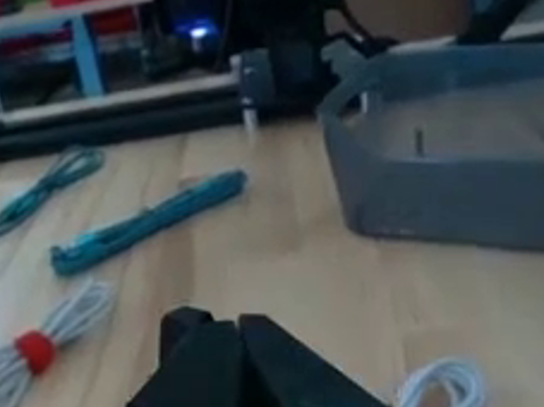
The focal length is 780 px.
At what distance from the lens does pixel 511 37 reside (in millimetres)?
765

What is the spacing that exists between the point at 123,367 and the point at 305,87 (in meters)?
0.393

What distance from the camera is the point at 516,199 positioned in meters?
0.463

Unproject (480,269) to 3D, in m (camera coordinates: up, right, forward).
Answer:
(-0.038, 0.117, 0.460)

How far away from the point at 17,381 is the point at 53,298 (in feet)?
0.319

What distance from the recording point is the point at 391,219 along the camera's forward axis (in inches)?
19.70

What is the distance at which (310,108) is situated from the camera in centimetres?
74.6

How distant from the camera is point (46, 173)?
707mm

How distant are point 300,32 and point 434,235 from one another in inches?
11.48

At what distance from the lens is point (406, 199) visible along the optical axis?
1.606ft

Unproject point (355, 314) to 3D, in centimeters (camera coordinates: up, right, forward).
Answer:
(-6.1, 4.4, 43.4)

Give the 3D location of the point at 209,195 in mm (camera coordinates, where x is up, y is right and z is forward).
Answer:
(6, -49, 591)

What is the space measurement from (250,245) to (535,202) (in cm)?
17.7

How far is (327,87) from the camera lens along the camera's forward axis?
2.419 ft

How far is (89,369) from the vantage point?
1.370 ft

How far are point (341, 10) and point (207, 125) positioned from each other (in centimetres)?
16.5

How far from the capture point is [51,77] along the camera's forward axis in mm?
4263

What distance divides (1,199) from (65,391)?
321 millimetres
